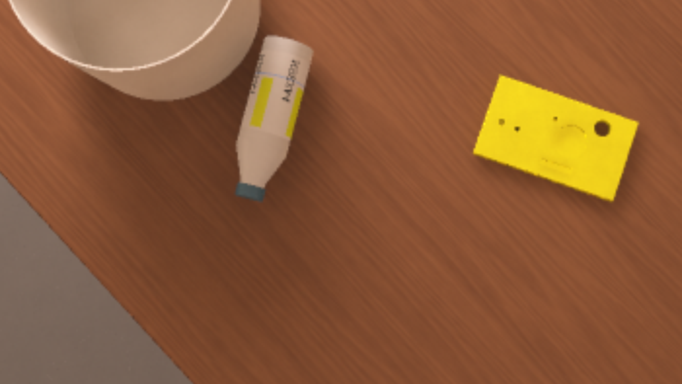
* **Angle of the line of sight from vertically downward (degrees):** 9 deg
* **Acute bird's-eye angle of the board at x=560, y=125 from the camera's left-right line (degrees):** 20 deg
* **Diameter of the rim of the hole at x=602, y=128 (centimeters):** 1.8 centimetres
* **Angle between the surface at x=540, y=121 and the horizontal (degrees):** 0 deg
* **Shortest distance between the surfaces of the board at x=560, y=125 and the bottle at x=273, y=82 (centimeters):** 19.2 centimetres
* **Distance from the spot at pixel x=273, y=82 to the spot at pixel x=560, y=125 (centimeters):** 30.8 centimetres
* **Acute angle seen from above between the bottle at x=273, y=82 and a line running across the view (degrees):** 76 deg
